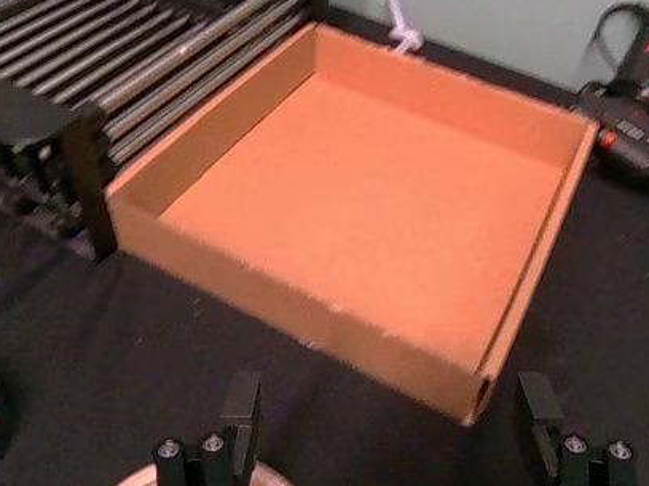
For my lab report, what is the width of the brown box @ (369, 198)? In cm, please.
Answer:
19.9 cm
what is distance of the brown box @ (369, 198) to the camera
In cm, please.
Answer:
36.4 cm
